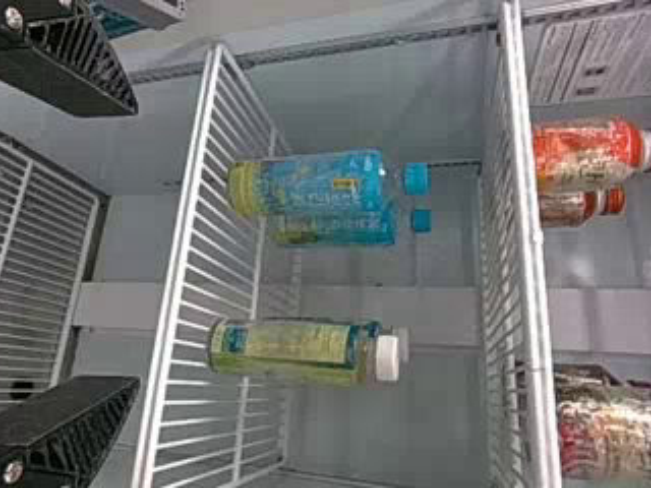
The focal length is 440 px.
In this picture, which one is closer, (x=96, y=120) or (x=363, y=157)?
(x=363, y=157)

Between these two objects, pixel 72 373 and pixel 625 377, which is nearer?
pixel 625 377

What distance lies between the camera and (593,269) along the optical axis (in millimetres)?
636

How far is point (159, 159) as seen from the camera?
0.731m

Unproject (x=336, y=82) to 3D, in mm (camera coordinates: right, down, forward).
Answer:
(12, -191, 521)

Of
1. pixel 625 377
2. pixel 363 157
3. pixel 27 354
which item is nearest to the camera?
pixel 363 157

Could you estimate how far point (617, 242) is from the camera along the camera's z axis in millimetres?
639

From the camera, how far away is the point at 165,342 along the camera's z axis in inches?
13.99

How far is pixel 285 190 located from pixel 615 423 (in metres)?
0.332

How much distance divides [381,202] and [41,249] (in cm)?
63.5

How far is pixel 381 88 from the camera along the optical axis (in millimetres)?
529

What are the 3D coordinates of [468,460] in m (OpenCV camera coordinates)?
(0.191, 0.291, 0.603)

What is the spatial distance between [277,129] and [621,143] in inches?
15.65

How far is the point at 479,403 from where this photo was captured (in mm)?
621

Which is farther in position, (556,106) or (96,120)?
(96,120)

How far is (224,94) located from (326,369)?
0.319 m

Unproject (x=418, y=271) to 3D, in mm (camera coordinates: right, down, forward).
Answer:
(142, 42, 693)

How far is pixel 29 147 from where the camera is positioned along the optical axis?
714 mm

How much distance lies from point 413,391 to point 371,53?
0.457 metres

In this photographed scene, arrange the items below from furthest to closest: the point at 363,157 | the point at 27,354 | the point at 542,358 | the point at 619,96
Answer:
the point at 27,354 > the point at 619,96 > the point at 363,157 > the point at 542,358

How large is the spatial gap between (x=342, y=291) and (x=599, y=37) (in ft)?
1.456

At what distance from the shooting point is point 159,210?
2.822 feet

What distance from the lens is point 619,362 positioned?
59.4 centimetres
